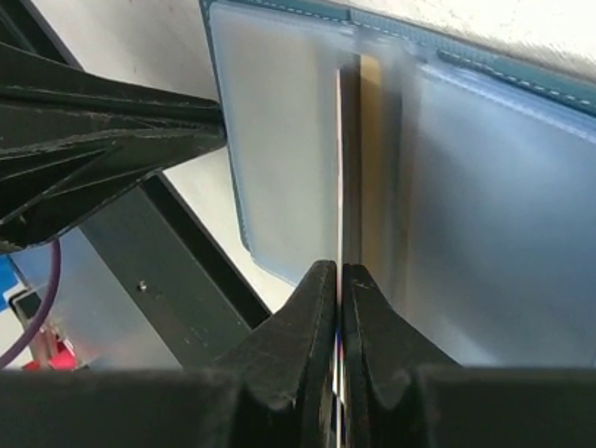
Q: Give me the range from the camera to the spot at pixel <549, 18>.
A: Close to 4.0 in.
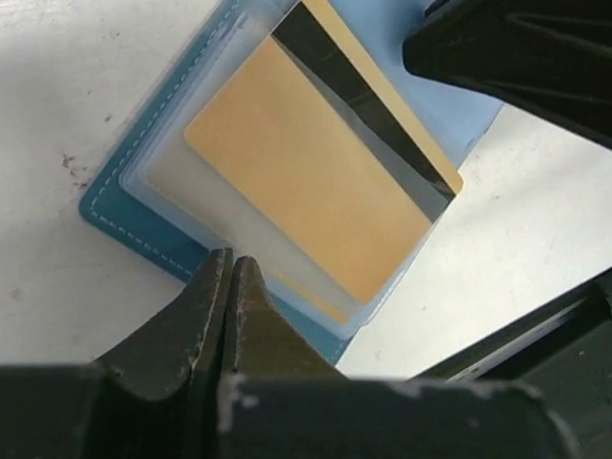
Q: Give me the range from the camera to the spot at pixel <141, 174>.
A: Close to 5.8 in.
